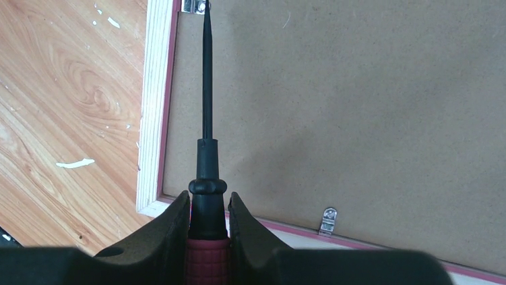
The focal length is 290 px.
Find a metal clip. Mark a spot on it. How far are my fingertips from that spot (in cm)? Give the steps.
Where the fingertips would meet: at (210, 198), depth ≈ 14.9 cm
Metal clip: at (329, 216), depth ≈ 18.9 cm
Ahead = object depth − fingertip depth = 18.9 − 14.9 = 4.0 cm
Right of the fingertips ≈ 7.6 cm
Down from the fingertips ≈ 1.7 cm
Distance = √(ahead² + right² + down²) = √(4.0² + 7.6² + 1.7²) = 8.8 cm
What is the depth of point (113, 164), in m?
0.21
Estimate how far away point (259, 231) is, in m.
0.09
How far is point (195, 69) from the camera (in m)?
0.18
